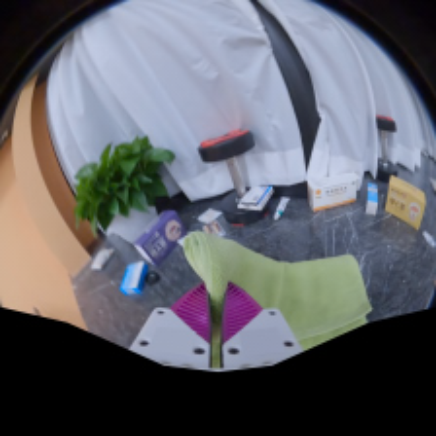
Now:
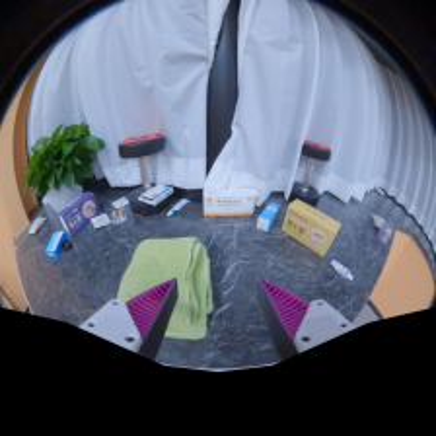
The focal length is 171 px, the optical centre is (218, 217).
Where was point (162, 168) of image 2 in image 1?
[252, 168]
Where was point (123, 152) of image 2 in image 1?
[207, 156]
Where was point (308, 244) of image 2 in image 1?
[407, 219]
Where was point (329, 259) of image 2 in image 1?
[421, 231]
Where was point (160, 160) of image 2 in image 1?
[248, 159]
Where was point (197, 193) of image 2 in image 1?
[300, 188]
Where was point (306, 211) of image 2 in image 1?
[403, 186]
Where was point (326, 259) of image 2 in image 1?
[419, 232]
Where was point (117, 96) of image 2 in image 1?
[174, 97]
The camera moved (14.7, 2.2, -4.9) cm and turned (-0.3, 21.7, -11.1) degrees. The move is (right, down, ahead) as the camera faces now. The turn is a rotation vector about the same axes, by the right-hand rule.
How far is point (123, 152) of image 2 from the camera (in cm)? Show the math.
Match in image 1: (207, 156)
Lens distortion: too large to triangulate
Estimated depth: about 44.4 cm
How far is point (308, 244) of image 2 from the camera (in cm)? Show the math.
Match in image 1: (407, 219)
Lens distortion: too large to triangulate
Estimated depth: about 46.0 cm
